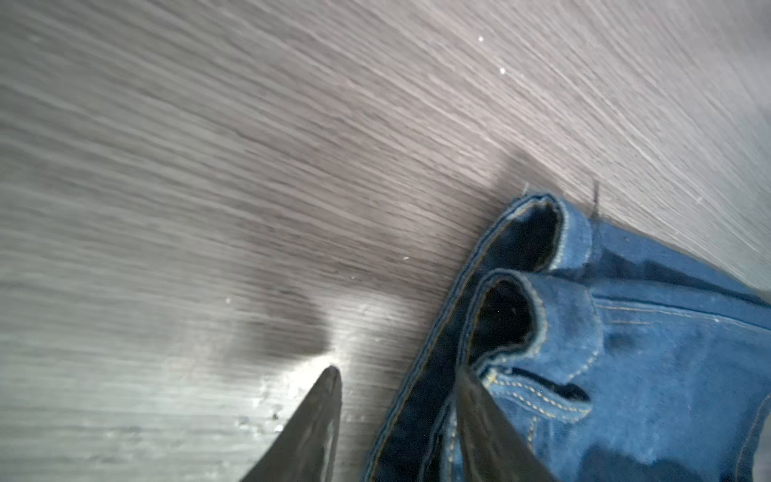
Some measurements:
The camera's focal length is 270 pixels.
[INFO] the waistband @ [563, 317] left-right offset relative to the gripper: Right 6.6 centimeters
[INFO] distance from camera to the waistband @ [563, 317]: 10.3 centimeters
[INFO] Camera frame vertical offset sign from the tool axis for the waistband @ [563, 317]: Up
